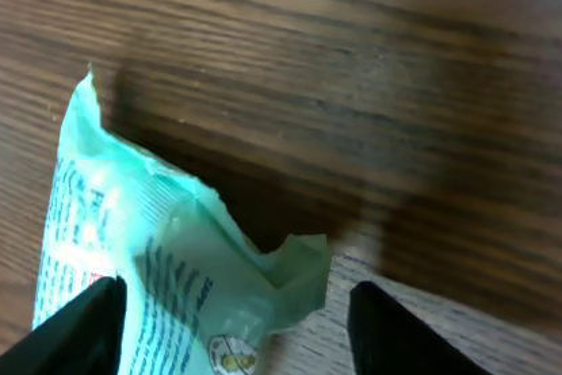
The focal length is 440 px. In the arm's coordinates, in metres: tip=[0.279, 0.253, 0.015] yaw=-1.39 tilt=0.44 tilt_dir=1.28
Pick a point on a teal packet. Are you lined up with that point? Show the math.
Teal packet: at (142, 229)
Going straight down, the gripper lands at: (239, 302)
Error right in the image ≈ -0.019 m
Error up in the image ≈ 0.016 m
Image right, in the arm's axes = (cos(yaw), sin(yaw)) = (cos(-1.39), sin(-1.39)) = (0.180, -0.984)
Image up, in the arm's axes = (-sin(yaw), cos(yaw)) = (0.984, 0.180)
Move = error right × image right + error up × image up = -0.019 × (0.180, -0.984) + 0.016 × (0.984, 0.180) = (0.012, 0.022) m
Target = tip + move = (0.279, 0.253) + (0.012, 0.022) = (0.291, 0.275) m
Distance to move = √(0.012² + 0.022²) = 0.025 m
Lined up (within 0.02 m)? 0.025 ≥ 0.02, so no
